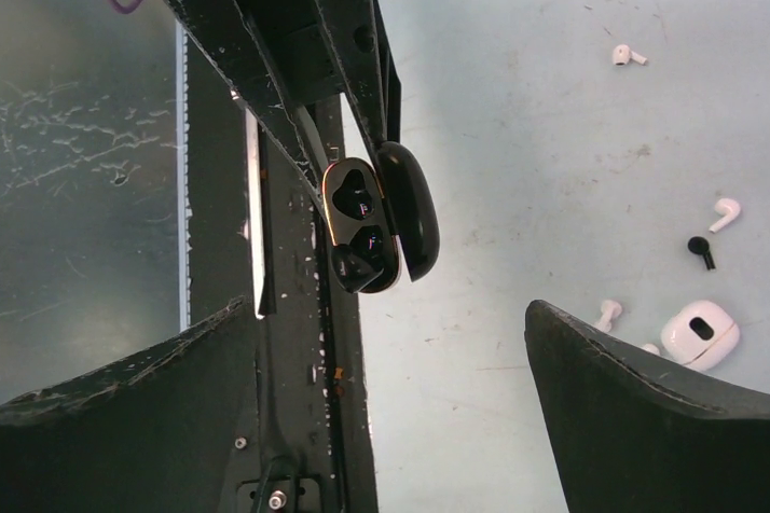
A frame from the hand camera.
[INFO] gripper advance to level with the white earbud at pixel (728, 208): 19.2 cm
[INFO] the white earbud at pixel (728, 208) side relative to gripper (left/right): Right
